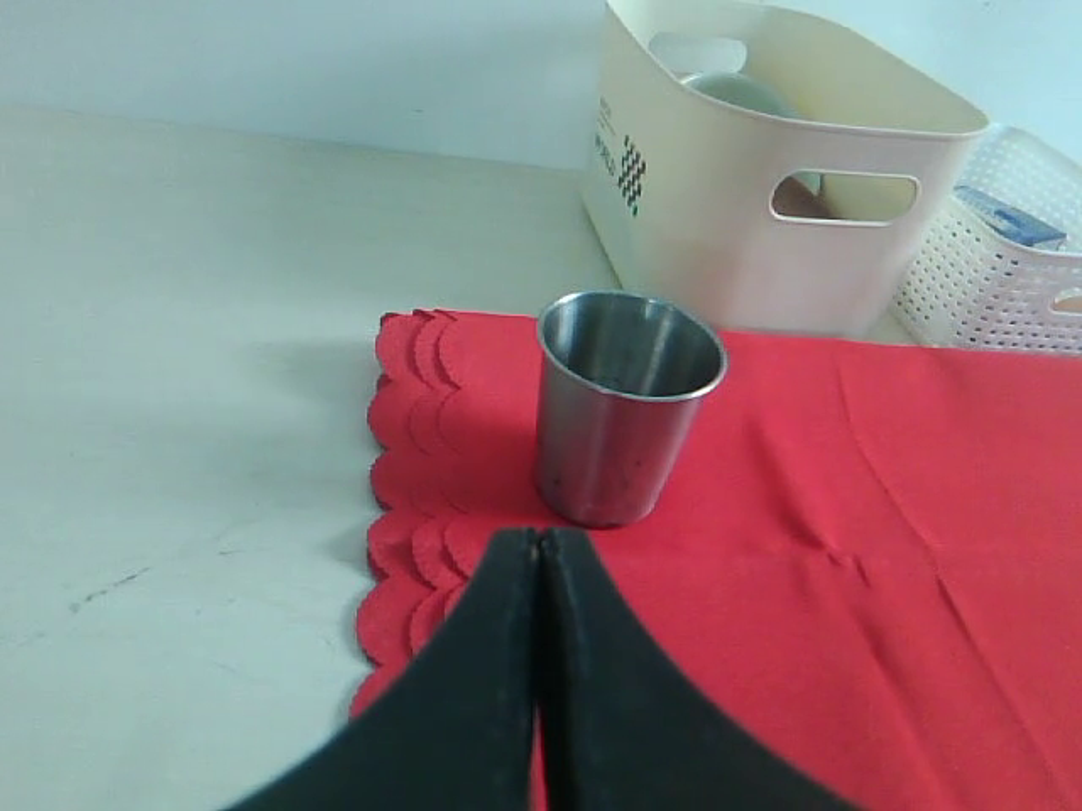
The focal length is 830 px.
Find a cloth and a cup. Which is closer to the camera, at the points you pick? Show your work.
Cloth: pixel (457, 448), depth ≈ 37.8 cm
Cup: pixel (626, 406), depth ≈ 29.8 cm
Depths: 29.8 < 37.8
Answer: cup
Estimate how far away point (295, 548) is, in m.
0.330
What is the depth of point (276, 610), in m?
0.307
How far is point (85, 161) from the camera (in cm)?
56.0
